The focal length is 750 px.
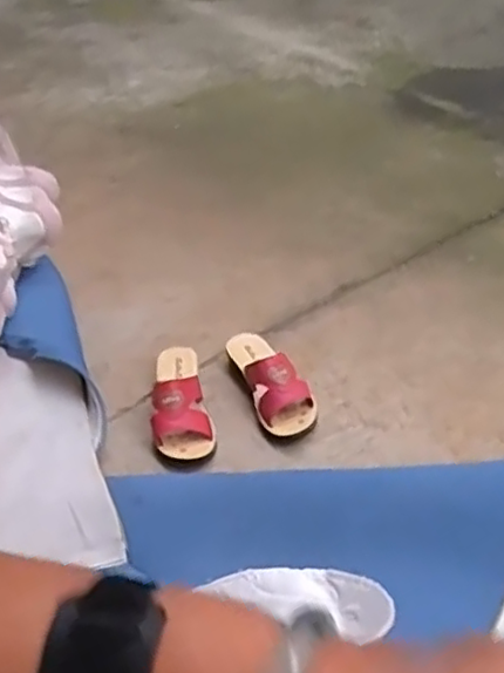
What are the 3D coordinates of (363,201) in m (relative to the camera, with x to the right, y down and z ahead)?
(0.230, -0.277, 1.555)

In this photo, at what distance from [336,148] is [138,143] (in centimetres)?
47.0

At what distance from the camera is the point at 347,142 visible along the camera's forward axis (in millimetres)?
1746

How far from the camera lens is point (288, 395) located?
106.1 cm

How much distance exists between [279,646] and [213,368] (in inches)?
38.69

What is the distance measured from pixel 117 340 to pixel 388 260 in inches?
21.17

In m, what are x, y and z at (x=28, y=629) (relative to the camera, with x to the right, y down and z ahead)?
(-0.071, 0.093, 0.236)

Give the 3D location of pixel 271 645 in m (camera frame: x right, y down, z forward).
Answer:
(0.006, 0.097, 0.230)

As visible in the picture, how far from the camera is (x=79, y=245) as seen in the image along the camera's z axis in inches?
59.76

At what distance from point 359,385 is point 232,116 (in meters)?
0.936

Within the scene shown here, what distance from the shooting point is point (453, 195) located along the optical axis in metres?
1.573

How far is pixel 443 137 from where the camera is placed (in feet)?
5.872

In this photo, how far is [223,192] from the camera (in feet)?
5.269

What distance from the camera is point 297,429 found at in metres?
1.058

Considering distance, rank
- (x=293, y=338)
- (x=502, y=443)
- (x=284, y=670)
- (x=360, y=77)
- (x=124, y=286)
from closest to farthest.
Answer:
(x=284, y=670) < (x=502, y=443) < (x=293, y=338) < (x=124, y=286) < (x=360, y=77)

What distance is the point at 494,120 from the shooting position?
1842 mm

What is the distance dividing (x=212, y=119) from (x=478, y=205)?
2.278 feet

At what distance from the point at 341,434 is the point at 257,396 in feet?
0.445

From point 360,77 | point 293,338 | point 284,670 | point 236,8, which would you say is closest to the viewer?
point 284,670

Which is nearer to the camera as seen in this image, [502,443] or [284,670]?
[284,670]

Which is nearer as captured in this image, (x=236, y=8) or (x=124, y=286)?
(x=124, y=286)

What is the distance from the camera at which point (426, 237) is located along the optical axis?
148.1 cm

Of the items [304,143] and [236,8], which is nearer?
[304,143]
